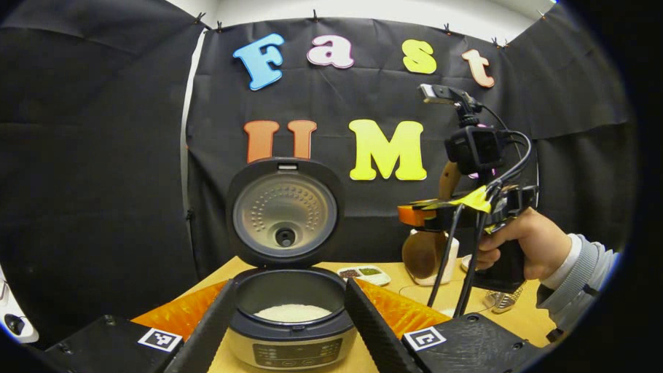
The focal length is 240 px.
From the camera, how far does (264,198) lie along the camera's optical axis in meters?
0.395

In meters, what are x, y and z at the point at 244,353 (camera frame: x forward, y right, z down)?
(0.231, -0.110, 0.273)

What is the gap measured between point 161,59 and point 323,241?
1017mm

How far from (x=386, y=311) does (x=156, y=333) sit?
4.29 inches

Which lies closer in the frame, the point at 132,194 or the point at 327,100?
the point at 132,194

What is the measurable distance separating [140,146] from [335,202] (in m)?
0.762

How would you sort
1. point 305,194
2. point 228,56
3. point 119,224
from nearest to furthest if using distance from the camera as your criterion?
point 305,194, point 119,224, point 228,56

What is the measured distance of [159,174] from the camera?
731 mm

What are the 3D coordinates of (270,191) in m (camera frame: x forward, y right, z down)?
(0.392, -0.105, 0.011)

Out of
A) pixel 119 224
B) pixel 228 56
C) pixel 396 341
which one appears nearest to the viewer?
pixel 396 341

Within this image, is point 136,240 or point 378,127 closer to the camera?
point 136,240

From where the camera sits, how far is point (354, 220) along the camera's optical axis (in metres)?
0.932

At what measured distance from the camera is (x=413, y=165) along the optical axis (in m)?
0.937

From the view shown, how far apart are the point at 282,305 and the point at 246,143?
0.745 metres

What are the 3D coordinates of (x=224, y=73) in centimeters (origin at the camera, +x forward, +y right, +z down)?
(90.1, -49.2, -61.5)

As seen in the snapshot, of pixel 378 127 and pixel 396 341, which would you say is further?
pixel 378 127

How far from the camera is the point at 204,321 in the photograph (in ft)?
0.263

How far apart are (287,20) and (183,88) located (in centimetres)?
66.7

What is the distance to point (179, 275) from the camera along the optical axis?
80.0cm

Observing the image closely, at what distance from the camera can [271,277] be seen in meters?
0.407

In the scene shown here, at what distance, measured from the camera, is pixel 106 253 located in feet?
1.567

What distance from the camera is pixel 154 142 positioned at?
0.694 meters

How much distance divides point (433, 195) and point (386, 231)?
263mm
